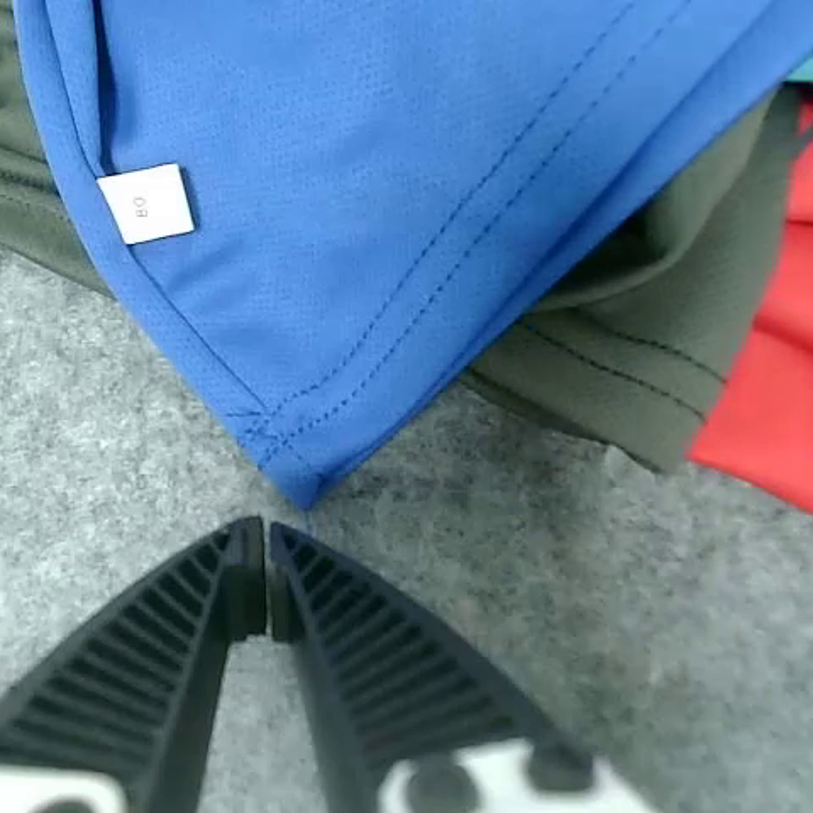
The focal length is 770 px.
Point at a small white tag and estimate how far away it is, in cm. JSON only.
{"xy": [146, 204], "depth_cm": 14.3}
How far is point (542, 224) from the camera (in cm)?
11.5
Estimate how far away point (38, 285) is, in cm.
18.4
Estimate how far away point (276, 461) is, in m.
0.150
